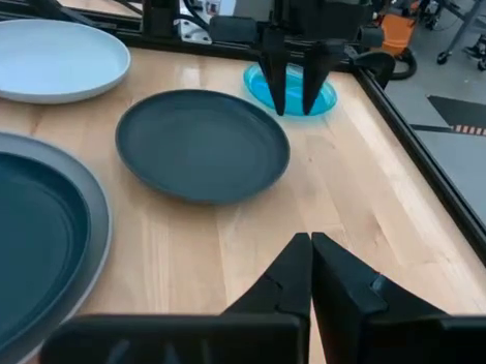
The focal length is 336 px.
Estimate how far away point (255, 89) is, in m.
0.521
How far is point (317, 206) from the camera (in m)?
0.385
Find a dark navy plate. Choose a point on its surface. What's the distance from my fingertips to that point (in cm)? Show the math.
Where the fingertips would meet: pixel (307, 245), depth ≈ 10.9 cm
Dark navy plate: pixel (202, 140), depth ≈ 40.7 cm
Ahead = object depth - fingertip depth = 40.7 - 10.9 = 29.8 cm
Right of the fingertips ≈ -9.9 cm
Down from the fingertips ≈ -7.7 cm
Straight-line distance = √(ahead² + right² + down²) = √(29.8² + (-9.9)² + (-7.7)²) = 32.3 cm
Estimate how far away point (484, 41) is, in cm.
363.9
